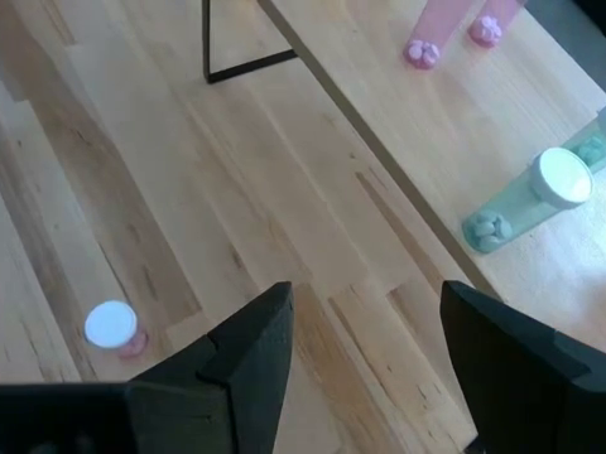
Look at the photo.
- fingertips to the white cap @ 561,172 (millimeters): 104
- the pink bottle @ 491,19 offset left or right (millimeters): 104 to the right
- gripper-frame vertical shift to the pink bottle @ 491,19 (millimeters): 94 up
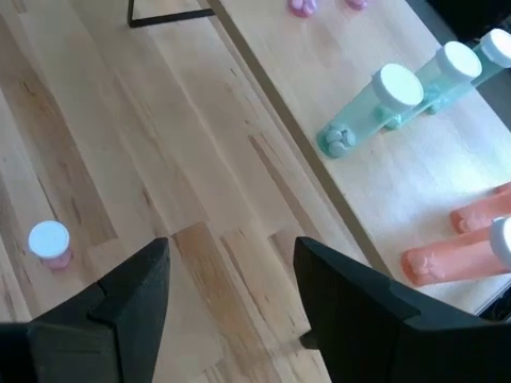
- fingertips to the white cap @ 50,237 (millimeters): 177
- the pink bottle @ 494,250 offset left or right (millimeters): 121 to the right
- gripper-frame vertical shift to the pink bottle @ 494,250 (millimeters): 24 down
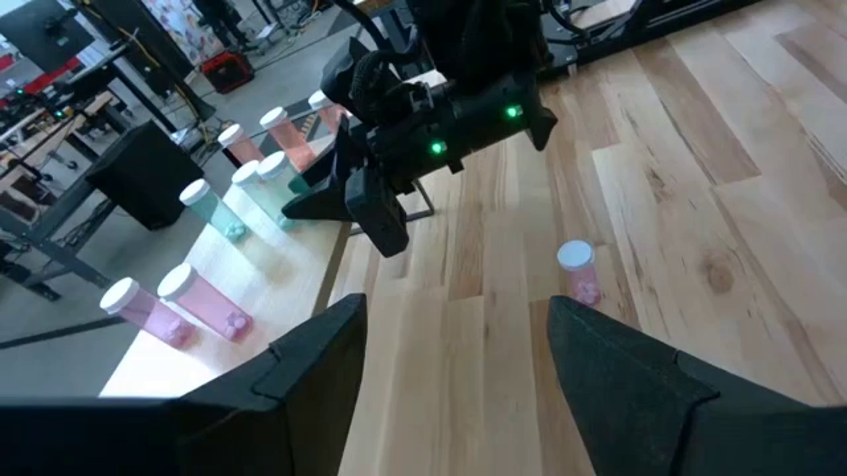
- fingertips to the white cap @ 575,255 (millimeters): 249
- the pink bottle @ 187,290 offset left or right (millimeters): 167 to the left
